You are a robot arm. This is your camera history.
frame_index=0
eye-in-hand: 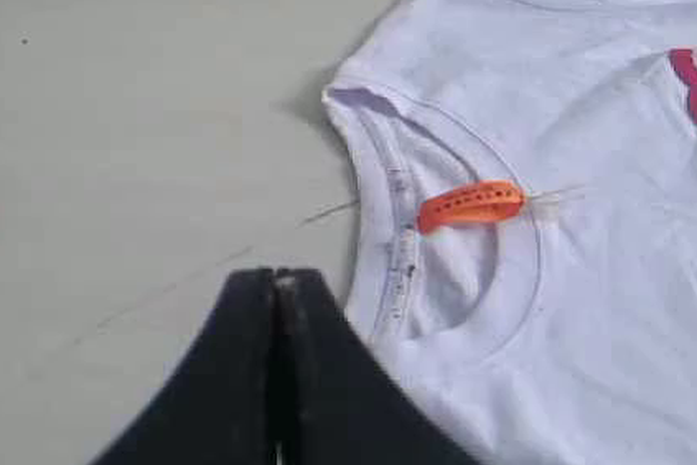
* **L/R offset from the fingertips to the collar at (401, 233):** 0.06 meters to the right
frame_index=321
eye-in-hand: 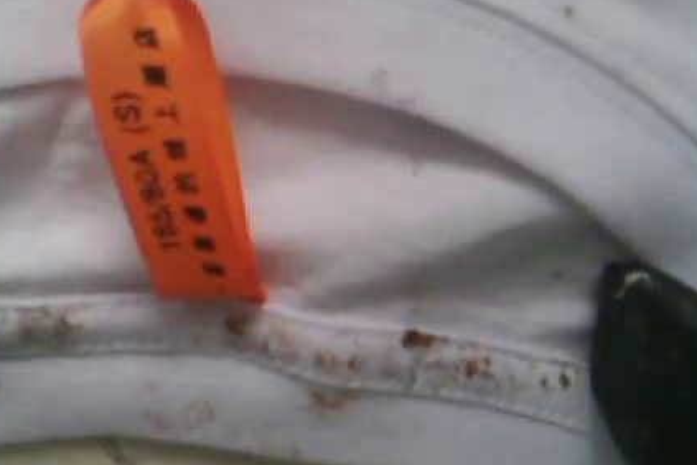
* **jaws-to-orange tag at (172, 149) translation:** 0.01 meters to the left; 0.03 meters up; 0.01 meters back
